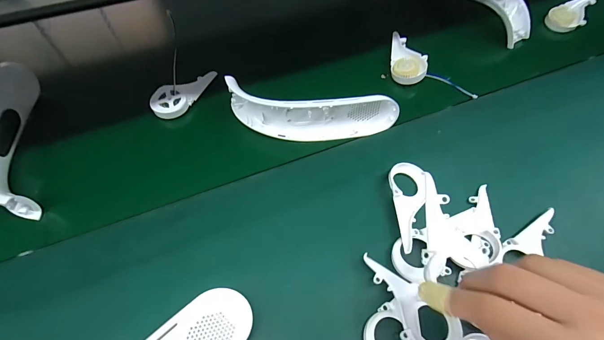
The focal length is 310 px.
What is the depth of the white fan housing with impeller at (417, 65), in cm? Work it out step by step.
Endpoints: (392, 32), (476, 99)
Actual size: about 14.2 cm
Size in pixels = sqrt((476 - 392)^2 + (99 - 32)^2) = 107 px
Depth = focal length * actual size / size in pixels = 310 * 14.2 / 107 = 41.1 cm
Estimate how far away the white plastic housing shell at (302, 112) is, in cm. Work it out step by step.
Endpoints: (230, 105), (393, 125)
Actual size: about 18.7 cm
Size in pixels = sqrt((393 - 230)^2 + (125 - 105)^2) = 164 px
Depth = focal length * actual size / size in pixels = 310 * 18.7 / 164 = 35.3 cm
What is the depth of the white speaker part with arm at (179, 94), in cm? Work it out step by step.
Endpoints: (152, 95), (216, 76)
Actual size: about 8.5 cm
Size in pixels = sqrt((216 - 152)^2 + (95 - 76)^2) = 67 px
Depth = focal length * actual size / size in pixels = 310 * 8.5 / 67 = 39.3 cm
